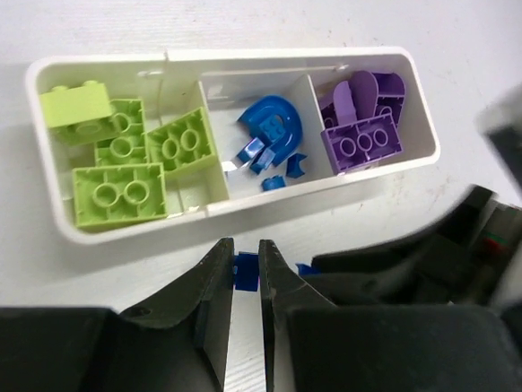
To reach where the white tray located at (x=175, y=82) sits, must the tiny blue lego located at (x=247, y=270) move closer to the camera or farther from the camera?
Farther.
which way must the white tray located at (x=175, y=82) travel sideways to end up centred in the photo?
Right.
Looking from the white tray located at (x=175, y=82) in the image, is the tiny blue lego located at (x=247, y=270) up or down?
Down.
